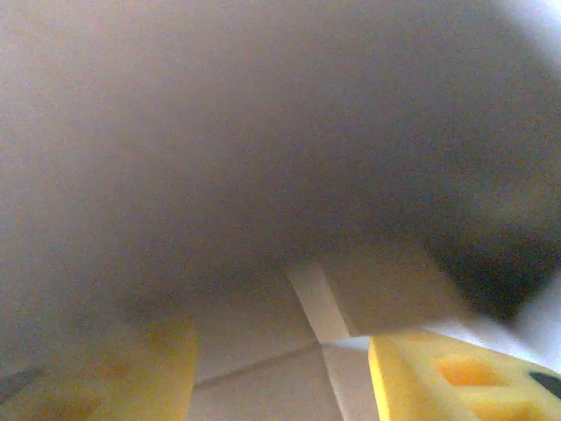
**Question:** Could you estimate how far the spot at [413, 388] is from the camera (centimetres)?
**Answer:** That's 6.6 centimetres.

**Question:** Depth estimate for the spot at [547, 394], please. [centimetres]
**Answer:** The camera is 5.8 centimetres from the spot at [547, 394].

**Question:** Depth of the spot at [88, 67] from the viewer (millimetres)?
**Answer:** It's roughly 204 millimetres from the lens.

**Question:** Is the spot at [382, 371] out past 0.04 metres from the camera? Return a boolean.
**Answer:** true

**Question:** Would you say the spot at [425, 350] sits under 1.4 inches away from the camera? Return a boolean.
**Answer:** false

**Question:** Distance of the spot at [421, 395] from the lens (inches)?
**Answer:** Maybe 2.5 inches.

